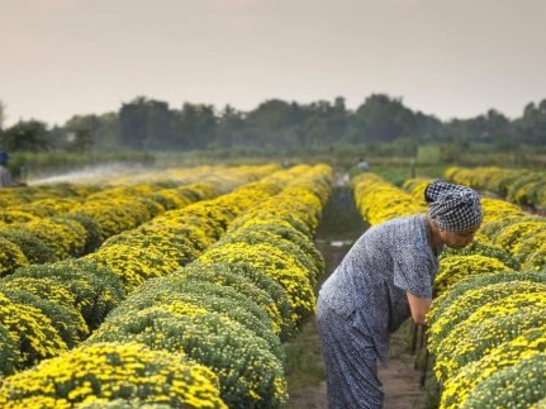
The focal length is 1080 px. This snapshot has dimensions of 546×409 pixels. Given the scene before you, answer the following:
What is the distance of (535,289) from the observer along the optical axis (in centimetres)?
925

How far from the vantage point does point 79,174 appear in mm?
74658

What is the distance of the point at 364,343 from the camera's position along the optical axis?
324 inches

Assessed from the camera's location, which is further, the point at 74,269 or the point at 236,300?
the point at 74,269

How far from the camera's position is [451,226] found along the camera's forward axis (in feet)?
25.1

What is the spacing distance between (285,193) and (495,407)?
878 inches

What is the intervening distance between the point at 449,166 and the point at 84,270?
61555 mm

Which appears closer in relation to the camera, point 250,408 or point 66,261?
point 250,408

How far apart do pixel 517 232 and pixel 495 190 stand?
32.7 m

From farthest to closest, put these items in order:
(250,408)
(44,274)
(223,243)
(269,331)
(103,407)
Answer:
(223,243) > (44,274) > (269,331) > (250,408) > (103,407)

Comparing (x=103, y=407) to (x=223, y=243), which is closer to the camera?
(x=103, y=407)

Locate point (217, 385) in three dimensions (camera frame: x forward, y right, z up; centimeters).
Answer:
(684, -35, -114)

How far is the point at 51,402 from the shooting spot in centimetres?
601

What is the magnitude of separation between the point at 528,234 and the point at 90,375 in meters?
10.9

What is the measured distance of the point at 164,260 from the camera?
551 inches

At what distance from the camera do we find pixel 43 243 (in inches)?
633

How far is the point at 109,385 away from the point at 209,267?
4.52m

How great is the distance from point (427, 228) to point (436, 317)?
2.39 m

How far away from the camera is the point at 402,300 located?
8245mm

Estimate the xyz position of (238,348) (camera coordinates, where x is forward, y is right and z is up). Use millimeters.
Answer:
(7535, -237, -1004)

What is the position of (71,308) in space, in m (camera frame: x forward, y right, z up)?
(10.27, -1.90, -0.98)

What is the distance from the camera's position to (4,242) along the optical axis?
1483 centimetres

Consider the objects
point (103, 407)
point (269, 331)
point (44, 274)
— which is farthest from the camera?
point (44, 274)
